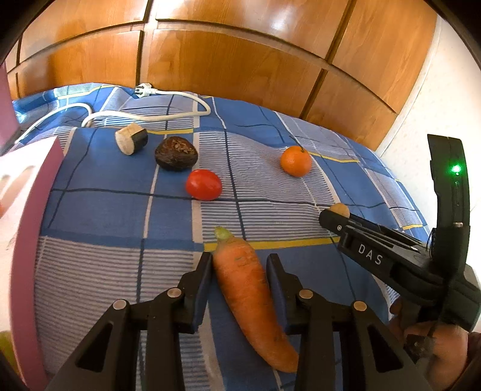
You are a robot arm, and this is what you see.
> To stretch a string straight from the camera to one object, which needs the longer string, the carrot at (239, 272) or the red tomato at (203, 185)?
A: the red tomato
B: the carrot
A
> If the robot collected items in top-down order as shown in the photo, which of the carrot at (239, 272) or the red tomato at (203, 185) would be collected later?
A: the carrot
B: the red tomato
A
